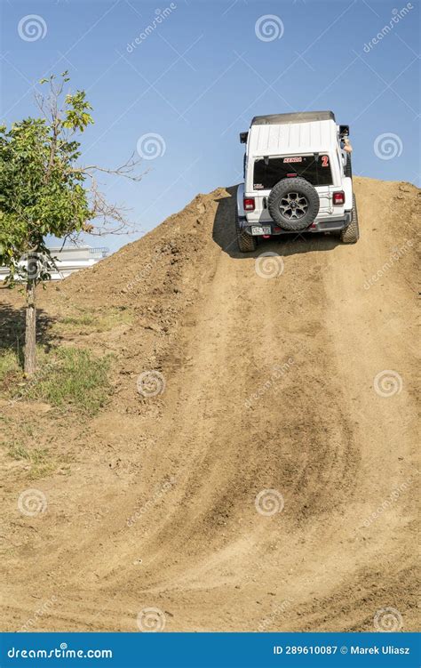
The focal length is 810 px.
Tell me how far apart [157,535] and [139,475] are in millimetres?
1587

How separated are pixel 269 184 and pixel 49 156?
5.09m

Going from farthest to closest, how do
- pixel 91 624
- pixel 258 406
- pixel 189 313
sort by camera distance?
pixel 189 313
pixel 258 406
pixel 91 624

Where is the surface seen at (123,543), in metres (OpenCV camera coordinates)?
(-1.11, 2.68, 10.37)

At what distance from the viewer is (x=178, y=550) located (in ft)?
33.3

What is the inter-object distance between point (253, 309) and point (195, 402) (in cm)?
341

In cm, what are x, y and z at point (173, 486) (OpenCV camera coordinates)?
(-53, 218, 1155)

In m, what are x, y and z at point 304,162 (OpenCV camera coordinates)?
(1.98, -3.62, 17.09)

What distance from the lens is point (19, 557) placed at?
10164 millimetres

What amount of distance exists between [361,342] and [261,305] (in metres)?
2.55

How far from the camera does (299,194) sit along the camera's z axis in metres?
16.6

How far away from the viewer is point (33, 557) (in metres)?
10.1

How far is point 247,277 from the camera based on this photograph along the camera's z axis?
17734mm

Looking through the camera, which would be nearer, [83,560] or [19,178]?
[83,560]

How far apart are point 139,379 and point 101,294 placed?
557cm

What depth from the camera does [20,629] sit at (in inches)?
327

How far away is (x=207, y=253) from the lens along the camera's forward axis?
1908 cm

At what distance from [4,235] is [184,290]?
5.22m

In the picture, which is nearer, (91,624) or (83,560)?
(91,624)

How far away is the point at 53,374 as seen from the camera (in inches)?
592

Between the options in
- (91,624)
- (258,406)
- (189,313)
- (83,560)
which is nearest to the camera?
(91,624)

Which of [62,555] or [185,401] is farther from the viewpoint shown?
[185,401]

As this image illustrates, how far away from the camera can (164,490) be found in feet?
37.8
